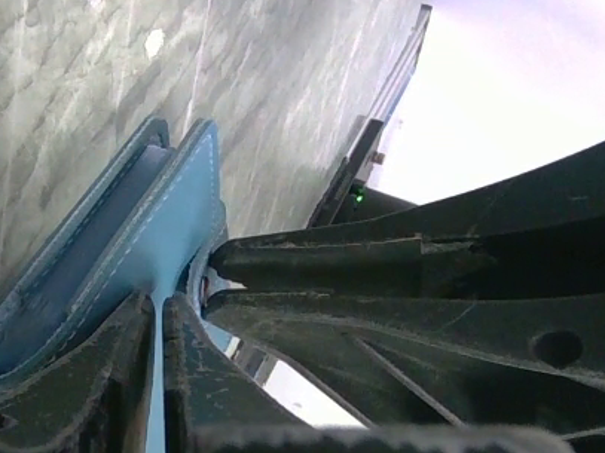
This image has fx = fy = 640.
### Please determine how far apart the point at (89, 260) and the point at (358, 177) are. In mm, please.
406 mm

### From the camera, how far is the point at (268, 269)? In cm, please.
17.6 cm

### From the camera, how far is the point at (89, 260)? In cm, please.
12.9 cm

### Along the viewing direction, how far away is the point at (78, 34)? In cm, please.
11.2 cm

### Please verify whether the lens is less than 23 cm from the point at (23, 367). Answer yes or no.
yes

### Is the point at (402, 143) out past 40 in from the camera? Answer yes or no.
no

